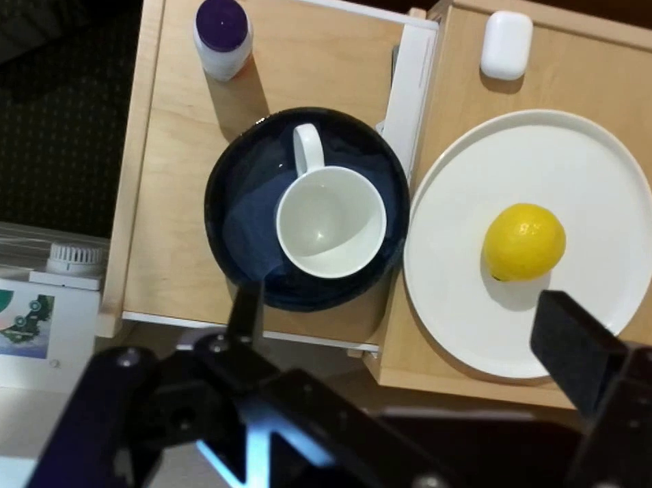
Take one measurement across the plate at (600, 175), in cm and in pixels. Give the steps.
Actual span ≈ 25.9 cm
Edges: (414, 307), (644, 173)
Span in pixels = √((644 - 414)² + (307 - 173)²) = 266 px
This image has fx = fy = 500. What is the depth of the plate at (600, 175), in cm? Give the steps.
Depth = focal length · actual span / span in pixels = 500 · 25.9 / 266 = 48.7 cm
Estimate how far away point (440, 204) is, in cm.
48.2
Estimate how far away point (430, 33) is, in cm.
49.2
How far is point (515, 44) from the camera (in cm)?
46.3
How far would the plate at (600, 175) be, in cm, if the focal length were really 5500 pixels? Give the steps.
Depth = focal length · actual span / span in pixels = 5500 · 25.9 / 266 = 535.5 cm
